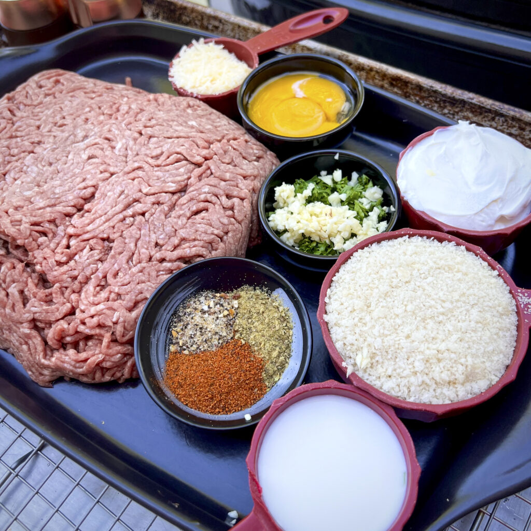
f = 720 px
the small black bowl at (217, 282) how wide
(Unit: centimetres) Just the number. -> 8.9
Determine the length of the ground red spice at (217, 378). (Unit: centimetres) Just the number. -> 4.8
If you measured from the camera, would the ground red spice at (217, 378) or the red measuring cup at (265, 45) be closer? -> ground red spice
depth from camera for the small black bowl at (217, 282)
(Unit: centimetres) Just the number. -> 38.3
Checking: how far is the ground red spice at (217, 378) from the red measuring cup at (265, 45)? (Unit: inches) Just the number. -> 9.2
